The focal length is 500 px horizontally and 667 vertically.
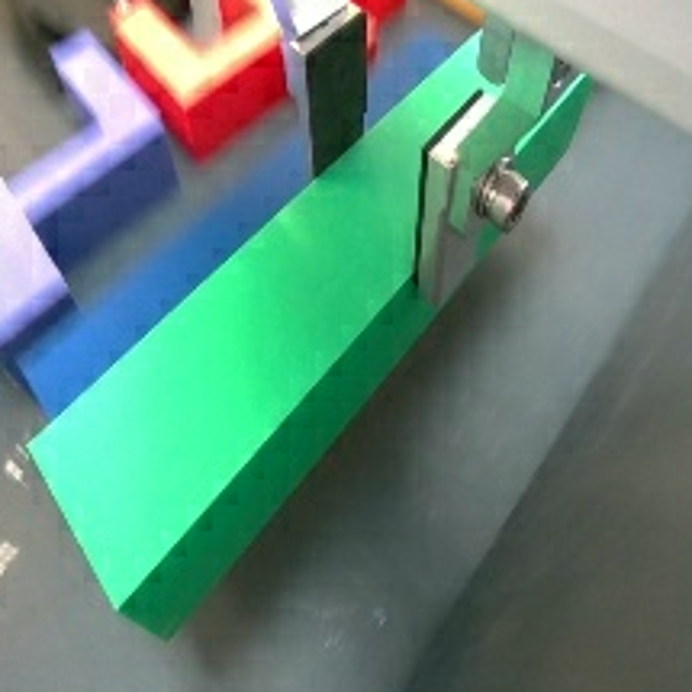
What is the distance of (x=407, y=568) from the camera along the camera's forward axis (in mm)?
171

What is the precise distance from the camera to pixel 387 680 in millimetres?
158

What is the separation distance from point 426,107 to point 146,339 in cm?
10.9

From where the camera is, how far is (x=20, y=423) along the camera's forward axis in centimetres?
19.5

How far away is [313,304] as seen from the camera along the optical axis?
0.14 metres

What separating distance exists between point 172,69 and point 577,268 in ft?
0.66

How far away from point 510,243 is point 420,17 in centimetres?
14.0

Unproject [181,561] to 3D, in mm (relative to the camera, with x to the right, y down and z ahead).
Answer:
(-38, 38, 119)

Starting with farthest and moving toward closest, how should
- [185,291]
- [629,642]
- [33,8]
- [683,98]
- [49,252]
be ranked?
[33,8] → [49,252] → [185,291] → [629,642] → [683,98]

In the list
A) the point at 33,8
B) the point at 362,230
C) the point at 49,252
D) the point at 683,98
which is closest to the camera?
the point at 683,98

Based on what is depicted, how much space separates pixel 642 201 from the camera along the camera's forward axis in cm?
23.8

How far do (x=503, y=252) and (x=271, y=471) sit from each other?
14.2 cm

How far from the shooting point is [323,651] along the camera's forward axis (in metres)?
0.16

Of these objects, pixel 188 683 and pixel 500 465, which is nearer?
pixel 188 683

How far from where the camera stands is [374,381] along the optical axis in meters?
0.16

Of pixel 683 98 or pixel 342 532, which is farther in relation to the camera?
pixel 342 532

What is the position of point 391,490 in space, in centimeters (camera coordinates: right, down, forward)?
(1.6, 3.9, 18.2)

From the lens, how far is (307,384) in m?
0.13

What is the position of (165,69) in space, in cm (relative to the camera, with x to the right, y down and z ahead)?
(-8.5, -9.8, 23.5)

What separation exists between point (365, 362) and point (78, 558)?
11.3cm

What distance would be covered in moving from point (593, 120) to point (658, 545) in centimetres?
19.3

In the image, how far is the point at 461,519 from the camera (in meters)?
0.18
